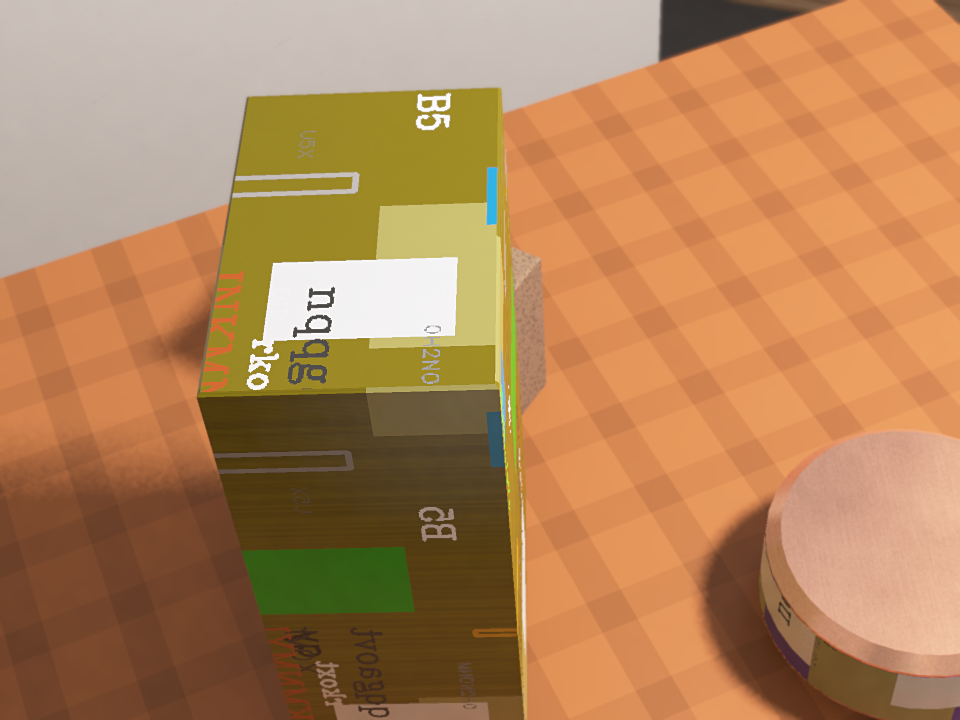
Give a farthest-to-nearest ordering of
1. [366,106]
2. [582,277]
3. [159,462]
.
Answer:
[582,277] > [159,462] > [366,106]

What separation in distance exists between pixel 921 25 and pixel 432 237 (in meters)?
0.373

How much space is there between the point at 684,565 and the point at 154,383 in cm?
19.4

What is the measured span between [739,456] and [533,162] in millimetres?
159

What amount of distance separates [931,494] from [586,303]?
0.152m

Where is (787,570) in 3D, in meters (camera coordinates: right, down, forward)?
(0.087, 0.059, 0.459)

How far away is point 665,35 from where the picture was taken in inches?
74.23

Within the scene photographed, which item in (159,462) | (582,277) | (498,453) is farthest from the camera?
(582,277)

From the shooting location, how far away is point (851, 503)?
0.472 meters

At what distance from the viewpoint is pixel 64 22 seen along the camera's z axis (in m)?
0.820

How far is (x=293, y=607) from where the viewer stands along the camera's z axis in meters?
0.403

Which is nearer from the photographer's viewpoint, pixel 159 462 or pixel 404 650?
pixel 404 650

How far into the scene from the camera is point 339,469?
14.19 inches

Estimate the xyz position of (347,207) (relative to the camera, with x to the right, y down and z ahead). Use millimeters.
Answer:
(-31, -35, 377)

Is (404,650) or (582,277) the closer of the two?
(404,650)

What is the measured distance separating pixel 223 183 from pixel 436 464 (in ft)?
1.983

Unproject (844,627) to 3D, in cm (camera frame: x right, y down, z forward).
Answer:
(9.9, 7.3, 44.5)

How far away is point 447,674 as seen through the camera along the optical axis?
0.426 meters

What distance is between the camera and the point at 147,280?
1.961ft

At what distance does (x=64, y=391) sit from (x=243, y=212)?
8.34 inches

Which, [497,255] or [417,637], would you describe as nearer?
[497,255]

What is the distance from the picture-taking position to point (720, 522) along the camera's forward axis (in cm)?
51.2

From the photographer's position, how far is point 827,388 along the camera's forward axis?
546mm
